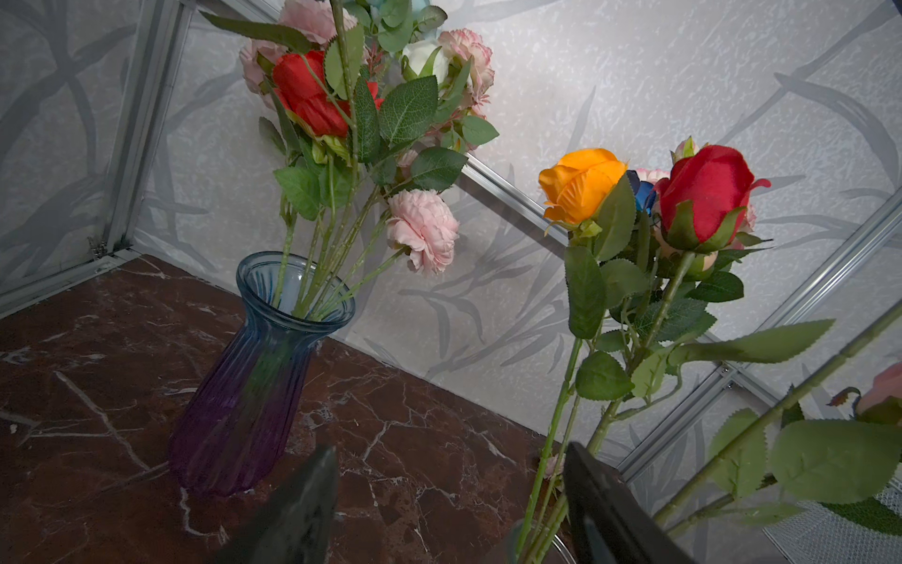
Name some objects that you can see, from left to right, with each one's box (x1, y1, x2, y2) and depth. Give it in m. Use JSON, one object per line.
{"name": "clear glass vase", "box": [168, 252, 355, 496], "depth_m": 0.291}
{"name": "red rose", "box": [272, 51, 383, 137], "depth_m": 0.227}
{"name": "pink flower", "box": [387, 189, 459, 273], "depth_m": 0.274}
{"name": "white flower", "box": [402, 40, 449, 86], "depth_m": 0.332}
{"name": "pink flower", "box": [438, 29, 495, 116], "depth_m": 0.338}
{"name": "orange rose", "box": [539, 149, 627, 225], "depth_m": 0.262}
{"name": "blue flower", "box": [626, 170, 657, 215], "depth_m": 0.283}
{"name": "red rose", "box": [654, 145, 770, 243], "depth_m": 0.196}

